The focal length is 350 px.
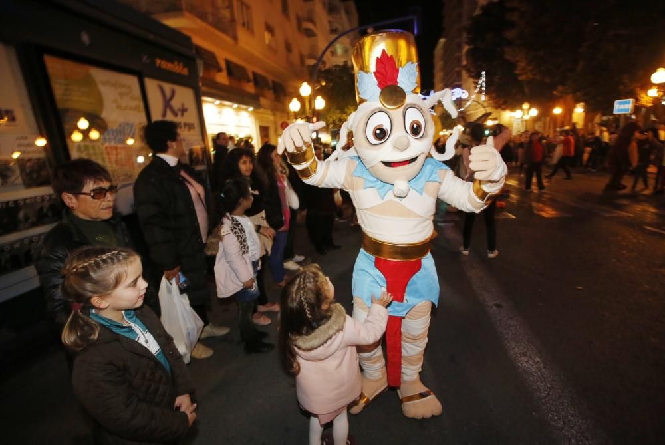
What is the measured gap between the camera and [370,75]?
2.20 meters

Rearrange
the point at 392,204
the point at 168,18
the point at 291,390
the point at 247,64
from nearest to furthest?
the point at 392,204, the point at 291,390, the point at 168,18, the point at 247,64

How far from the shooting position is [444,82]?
77438 mm

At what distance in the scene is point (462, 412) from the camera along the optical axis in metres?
2.32

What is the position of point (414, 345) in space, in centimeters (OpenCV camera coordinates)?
(57, 85, 240)

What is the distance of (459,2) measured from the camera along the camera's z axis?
52.8 meters

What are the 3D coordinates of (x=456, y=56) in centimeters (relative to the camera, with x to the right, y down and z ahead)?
(1898, -2534, 5334)

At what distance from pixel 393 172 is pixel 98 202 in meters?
1.78

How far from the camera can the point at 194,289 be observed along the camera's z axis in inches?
121

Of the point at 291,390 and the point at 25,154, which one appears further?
the point at 25,154

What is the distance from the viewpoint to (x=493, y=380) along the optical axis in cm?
259

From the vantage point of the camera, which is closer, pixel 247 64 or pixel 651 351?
pixel 651 351

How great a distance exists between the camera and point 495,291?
3988 millimetres

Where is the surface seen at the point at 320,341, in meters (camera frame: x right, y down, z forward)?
(-0.06, 0.58, 1.69)

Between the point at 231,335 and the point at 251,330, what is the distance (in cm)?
49

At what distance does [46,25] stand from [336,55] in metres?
37.7

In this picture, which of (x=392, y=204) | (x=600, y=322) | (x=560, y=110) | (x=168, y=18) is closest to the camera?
(x=392, y=204)

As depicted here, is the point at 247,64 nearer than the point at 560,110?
Yes

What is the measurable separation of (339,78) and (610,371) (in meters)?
19.1

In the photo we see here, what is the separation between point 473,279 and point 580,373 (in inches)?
72.0

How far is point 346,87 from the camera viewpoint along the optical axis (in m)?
19.3

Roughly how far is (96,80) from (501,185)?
16.4 ft

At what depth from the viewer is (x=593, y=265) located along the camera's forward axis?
15.0 feet
